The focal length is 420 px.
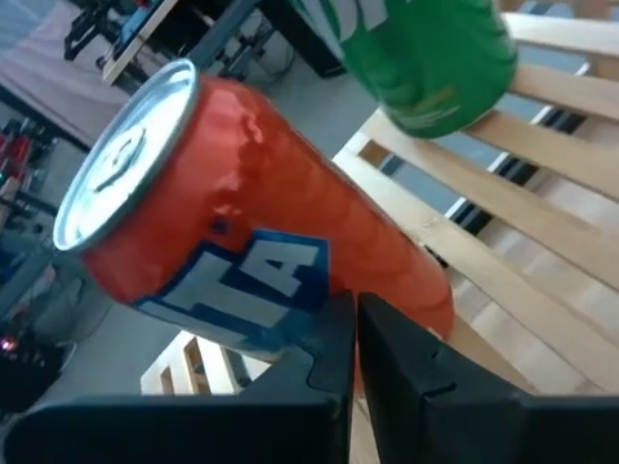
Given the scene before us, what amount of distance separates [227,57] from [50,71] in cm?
215.0

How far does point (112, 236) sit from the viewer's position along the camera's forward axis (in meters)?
0.097

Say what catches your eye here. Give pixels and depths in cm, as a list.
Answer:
- orange can (223, 245): 9.7 cm

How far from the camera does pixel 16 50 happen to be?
12.056 ft

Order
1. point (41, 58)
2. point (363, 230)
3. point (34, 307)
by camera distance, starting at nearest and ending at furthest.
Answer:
point (363, 230) → point (34, 307) → point (41, 58)

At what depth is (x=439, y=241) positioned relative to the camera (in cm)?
17.8

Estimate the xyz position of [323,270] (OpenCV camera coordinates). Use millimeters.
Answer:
(4, 10, 111)

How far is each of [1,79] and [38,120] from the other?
0.443 meters

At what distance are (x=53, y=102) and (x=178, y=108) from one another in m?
4.717

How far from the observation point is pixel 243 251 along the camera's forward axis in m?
0.100

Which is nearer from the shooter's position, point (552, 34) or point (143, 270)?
point (143, 270)

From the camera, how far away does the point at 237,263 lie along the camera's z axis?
0.100m

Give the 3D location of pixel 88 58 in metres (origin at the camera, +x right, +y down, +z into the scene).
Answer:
(-1.387, -1.087, 2.632)

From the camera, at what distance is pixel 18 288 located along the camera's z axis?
9.150 feet

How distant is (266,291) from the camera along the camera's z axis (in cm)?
10.6

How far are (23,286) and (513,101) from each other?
330.8cm

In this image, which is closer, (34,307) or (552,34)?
(552,34)

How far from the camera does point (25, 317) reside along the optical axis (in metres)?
3.046
